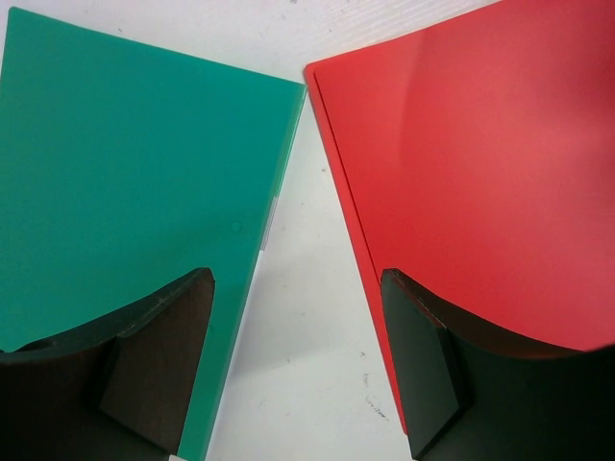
Prompt: Sideways move to line up with the red folder near column 468, row 127, please.
Response: right: 4.8 inches

Prompt: Would you need to slide right to line up with the green folder near column 144, row 154? Yes or no?
Response: no

Prompt: How much more forward travel do the fingers need to be level with the green folder near column 144, row 154?
Response: approx. 5.8 inches

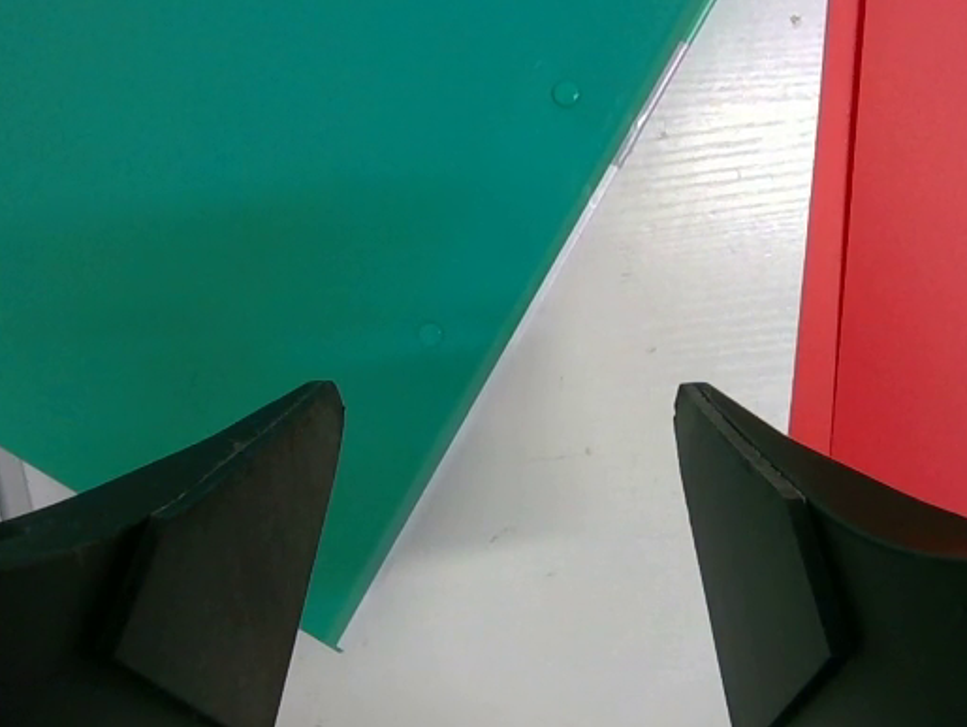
Prompt: Sideways move to line up with the red folder, please.
Response: right: 5.9 inches

Prompt: Would you need to slide right to line up with the green sheet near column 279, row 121? Yes or no?
Response: no

Prompt: How much more forward travel do the fingers need to be level with the red folder?
Response: approx. 2.5 inches

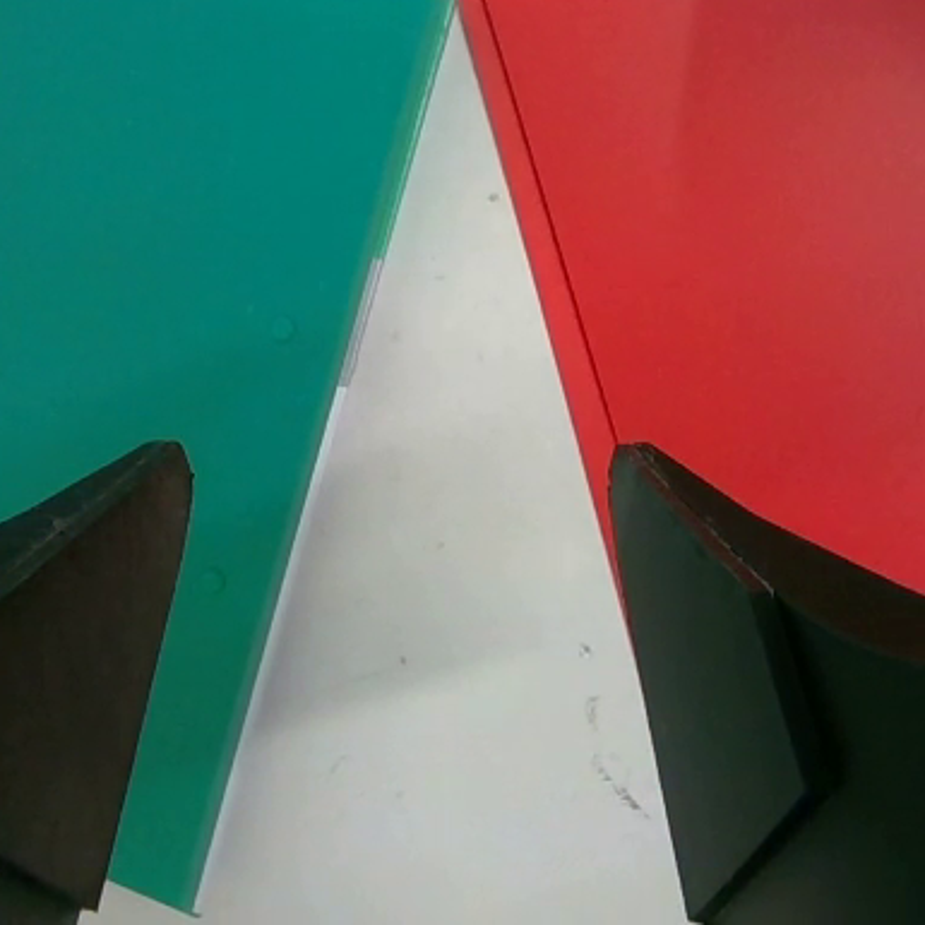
Prompt: Sideways move to line up with the red folder near column 839, row 97, please.
Response: right: 5.1 inches

Prompt: Would you need to slide right to line up with the green folder near column 58, row 166? Yes or no?
Response: no

Prompt: How much more forward travel do the fingers need to be level with the green folder near column 58, row 166?
Response: approx. 6.3 inches

